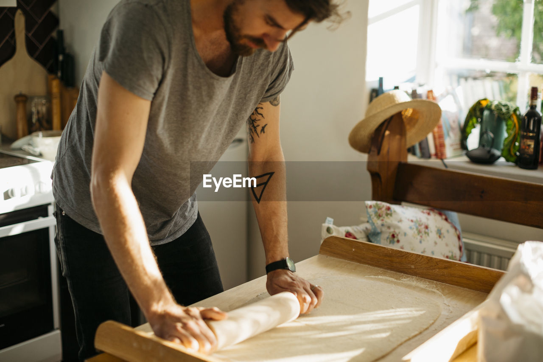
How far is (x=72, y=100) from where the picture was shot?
2.69m

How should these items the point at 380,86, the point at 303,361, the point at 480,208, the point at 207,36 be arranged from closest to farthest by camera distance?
1. the point at 303,361
2. the point at 207,36
3. the point at 480,208
4. the point at 380,86

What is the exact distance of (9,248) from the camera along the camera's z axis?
1.98 m

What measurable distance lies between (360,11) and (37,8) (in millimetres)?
1590

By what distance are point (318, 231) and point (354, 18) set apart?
3.43 feet

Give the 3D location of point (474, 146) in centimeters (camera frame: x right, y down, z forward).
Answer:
(99, -17, 258)

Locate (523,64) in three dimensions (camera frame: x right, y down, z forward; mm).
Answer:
(1139, -527, 2391)

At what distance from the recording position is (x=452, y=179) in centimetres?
201

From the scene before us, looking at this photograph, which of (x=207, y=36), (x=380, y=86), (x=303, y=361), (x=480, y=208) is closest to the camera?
(x=303, y=361)

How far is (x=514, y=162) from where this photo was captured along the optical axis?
90.0 inches

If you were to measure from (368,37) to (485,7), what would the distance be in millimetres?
595

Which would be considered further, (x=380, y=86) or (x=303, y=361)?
(x=380, y=86)

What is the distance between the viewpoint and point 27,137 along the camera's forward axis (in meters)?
2.39

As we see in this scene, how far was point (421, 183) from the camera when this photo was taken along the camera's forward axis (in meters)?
2.10

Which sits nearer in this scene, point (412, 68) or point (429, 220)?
point (429, 220)

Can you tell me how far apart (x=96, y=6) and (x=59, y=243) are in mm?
1641

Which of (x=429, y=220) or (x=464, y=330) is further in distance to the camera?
(x=429, y=220)

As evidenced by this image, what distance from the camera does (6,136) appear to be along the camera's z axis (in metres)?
2.59

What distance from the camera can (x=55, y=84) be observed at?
2621 mm

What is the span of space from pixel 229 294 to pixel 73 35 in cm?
202

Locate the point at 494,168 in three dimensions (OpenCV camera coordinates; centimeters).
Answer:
(95, -5, 225)

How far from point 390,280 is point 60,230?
2.62 feet

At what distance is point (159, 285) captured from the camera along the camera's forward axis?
874mm
